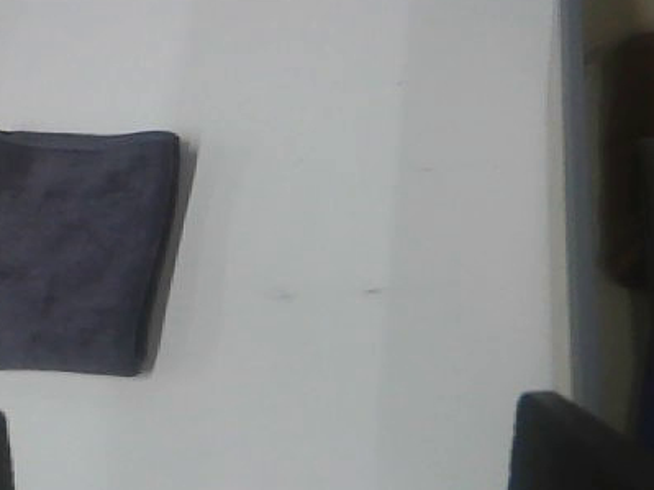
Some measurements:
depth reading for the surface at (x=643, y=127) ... 486 millimeters
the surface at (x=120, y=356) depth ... 465 millimeters
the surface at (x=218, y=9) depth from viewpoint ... 588 millimeters
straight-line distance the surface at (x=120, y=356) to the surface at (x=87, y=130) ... 177 millimeters
